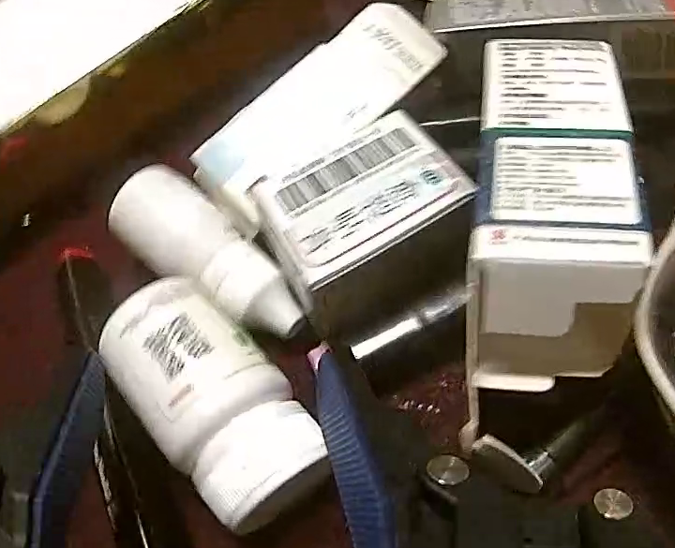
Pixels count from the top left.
Depth reading at the surface at (174, 64)? A rough figure will do.
Answer:
The surface at (174, 64) is at a depth of 19 cm.
Let me know the depth of the surface at (397, 517). A rough figure will do.
Answer:
The camera is separated from the surface at (397, 517) by 8 cm.
please estimate depth for the surface at (537, 133)
A rough figure will do.
Answer:
The depth of the surface at (537, 133) is 12 cm.
Which one is less deep in the scene, the surface at (175, 215) or the surface at (49, 481)?
Answer:
Between the surface at (175, 215) and the surface at (49, 481), the lens is nearest to the surface at (49, 481).
Work out how far the surface at (618, 396) is from the camera's viewpoint. A rough figure will do.
Answer:
From the lens, the surface at (618, 396) is about 13 cm away.
Please tell me the depth of the surface at (504, 292) as seen from the camera. A rough figure will do.
Answer:
From where the picture was taken, the surface at (504, 292) is about 10 cm away.
